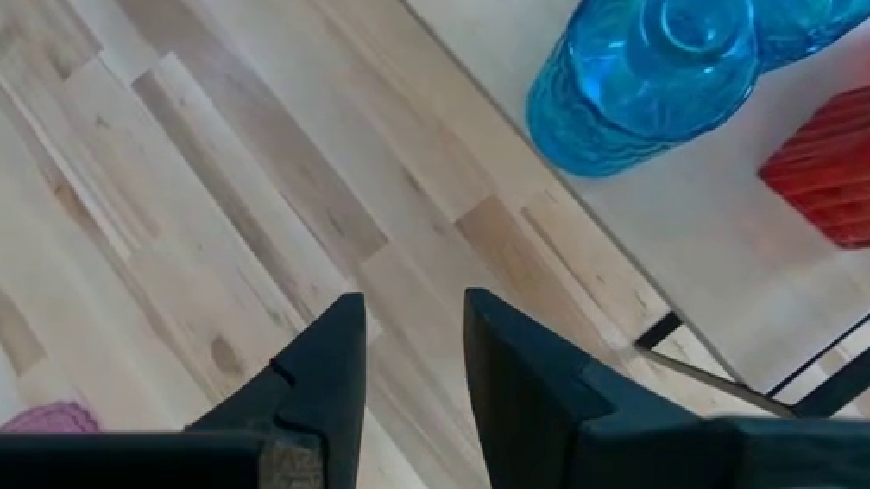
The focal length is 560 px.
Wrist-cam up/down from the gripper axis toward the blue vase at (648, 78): Up.
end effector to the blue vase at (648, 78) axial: 80 mm.
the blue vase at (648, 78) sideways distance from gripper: Right by 77 mm.
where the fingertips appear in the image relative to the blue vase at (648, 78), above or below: Below.
